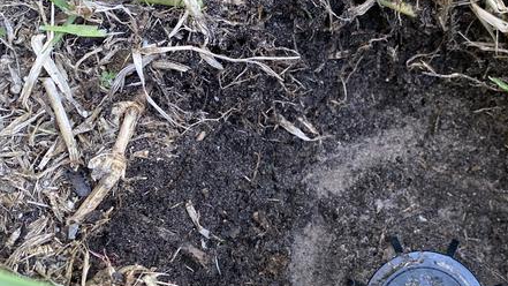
In this picture, how far from the camera is the small twig seen at (111, 164)? 0.434 m
Find the real distance, not the image one, between point (267, 170) and the small twig seen at (111, 164). 0.068 m
How far off is point (433, 256) from whoever took this picture? 0.453 m
What's the camera's distance to point (376, 238)? 0.454 m
distance camera point (415, 167) 0.455 m
From point (415, 167), how far is point (376, 238)? 0.036 m
How far away from the viewer does point (267, 170) sit? 0.449 m
